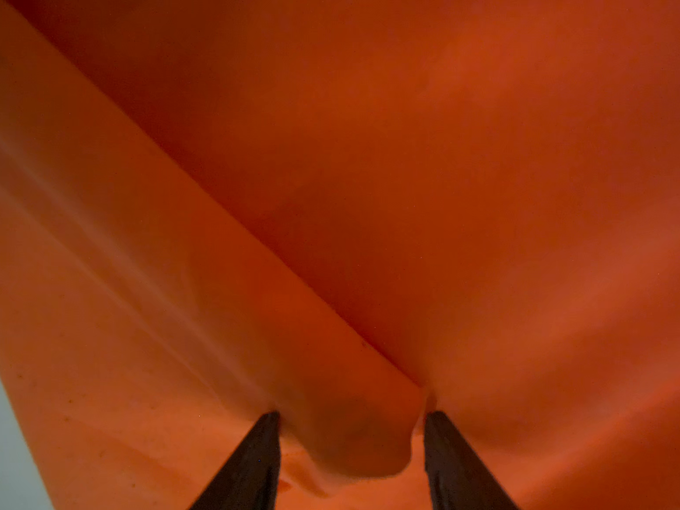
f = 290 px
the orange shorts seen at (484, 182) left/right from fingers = 0.032 meters right
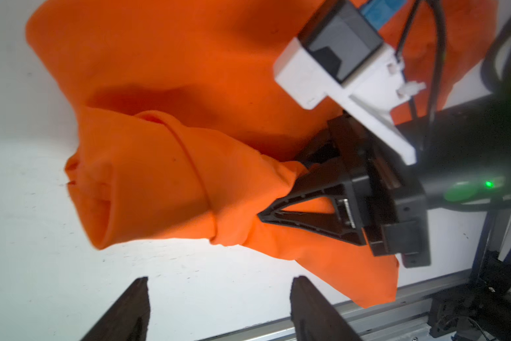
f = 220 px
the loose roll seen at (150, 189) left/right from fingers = 0.035 meters left
